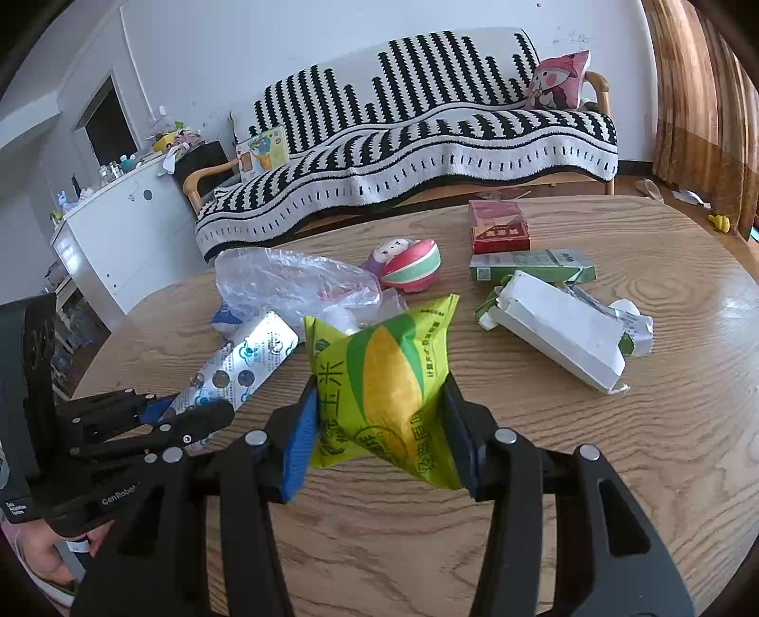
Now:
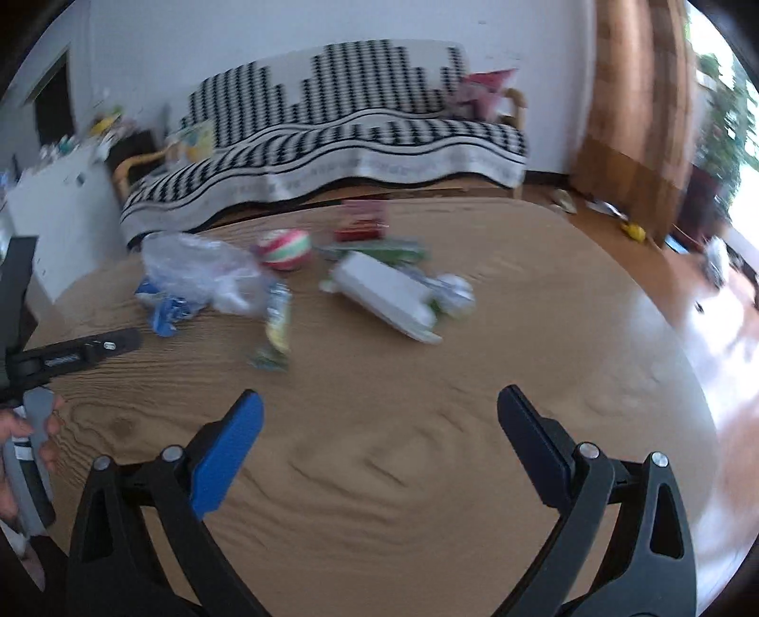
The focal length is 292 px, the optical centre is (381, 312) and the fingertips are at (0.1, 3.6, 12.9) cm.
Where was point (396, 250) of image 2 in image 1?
[558, 267]
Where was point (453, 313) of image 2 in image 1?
[636, 353]
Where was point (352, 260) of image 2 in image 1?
[517, 284]
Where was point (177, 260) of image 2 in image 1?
[264, 285]
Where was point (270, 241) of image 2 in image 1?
[390, 256]
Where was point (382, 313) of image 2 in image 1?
[566, 358]
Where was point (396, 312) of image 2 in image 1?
[588, 360]
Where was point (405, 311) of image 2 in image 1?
[600, 358]
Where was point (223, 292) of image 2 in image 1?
[335, 325]
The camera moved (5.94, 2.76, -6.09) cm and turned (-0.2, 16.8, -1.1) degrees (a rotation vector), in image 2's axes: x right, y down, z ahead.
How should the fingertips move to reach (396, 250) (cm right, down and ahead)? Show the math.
In image 1: (558, 267)
Lens distortion: too large to triangulate
Depth by eye ≈ 27.6 cm
Right of the camera ≈ 1.5 cm
Down from the camera ≈ -6.0 cm
Offset = (right, down, depth) - fingertips = (1.5, -6.0, 27.6) - (0.1, 3.6, 12.9) = (1.4, -9.6, 14.7) cm
Between the fingers? no
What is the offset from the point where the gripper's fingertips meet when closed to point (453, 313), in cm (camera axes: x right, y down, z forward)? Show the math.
In image 1: (636, 353)
Lens distortion: too large to triangulate
Depth by eye ≈ 23.9 cm
Right of the camera = (x - centre x) · depth / focal length = (453 - 381) · 23.9 / 292 = 5.9 cm
Down from the camera = (y - centre y) · depth / focal length = (313 - 312) · 23.9 / 292 = 0.1 cm
Offset = (right, down, depth) - fingertips = (5.9, 0.1, 23.9) - (0.1, 3.6, 12.9) = (5.8, -3.5, 11.0) cm
Between the fingers? no
